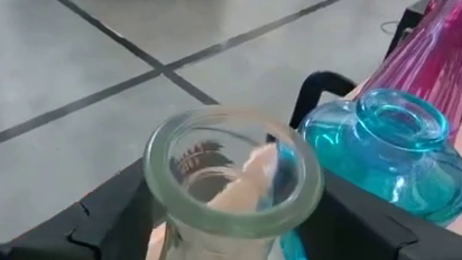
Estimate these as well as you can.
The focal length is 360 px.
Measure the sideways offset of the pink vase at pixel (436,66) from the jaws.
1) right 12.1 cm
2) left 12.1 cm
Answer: 1)
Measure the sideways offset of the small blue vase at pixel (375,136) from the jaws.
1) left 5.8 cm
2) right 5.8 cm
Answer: 2)
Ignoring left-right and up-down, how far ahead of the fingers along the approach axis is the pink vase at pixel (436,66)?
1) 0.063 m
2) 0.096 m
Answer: 2)
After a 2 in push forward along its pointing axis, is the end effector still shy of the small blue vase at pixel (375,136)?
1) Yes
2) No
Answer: 2)
